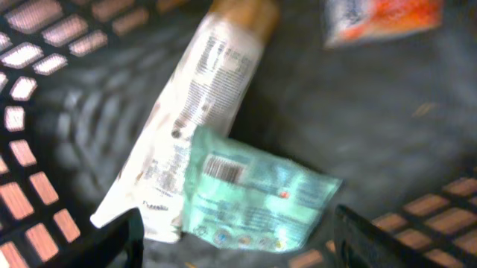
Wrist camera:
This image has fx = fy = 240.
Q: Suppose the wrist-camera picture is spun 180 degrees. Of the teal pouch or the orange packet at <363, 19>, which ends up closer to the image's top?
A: the teal pouch
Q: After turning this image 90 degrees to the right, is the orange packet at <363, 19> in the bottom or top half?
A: bottom
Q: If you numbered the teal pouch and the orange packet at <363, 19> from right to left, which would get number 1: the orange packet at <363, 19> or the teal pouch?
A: the orange packet
